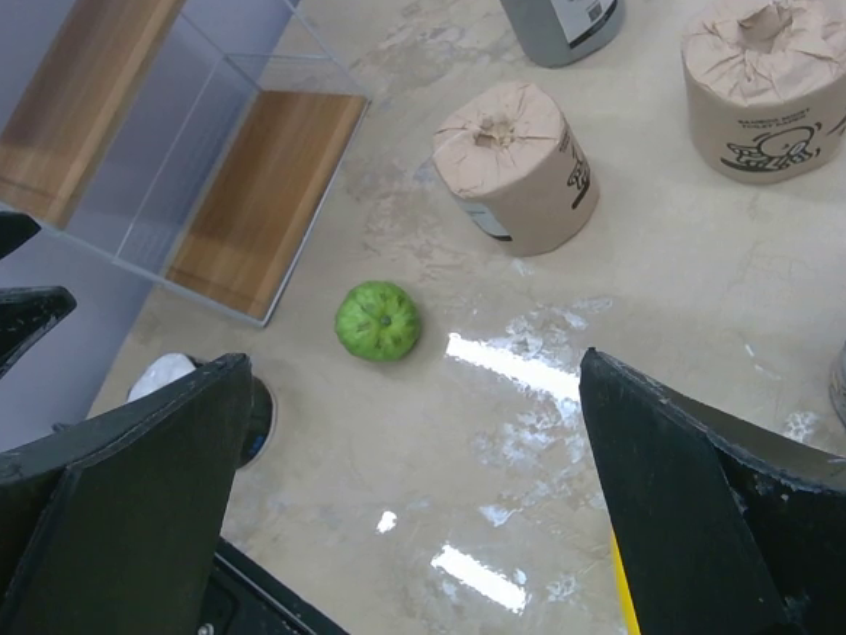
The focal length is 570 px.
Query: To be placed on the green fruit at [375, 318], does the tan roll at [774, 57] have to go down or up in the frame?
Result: down
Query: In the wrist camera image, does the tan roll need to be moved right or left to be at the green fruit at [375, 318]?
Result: left
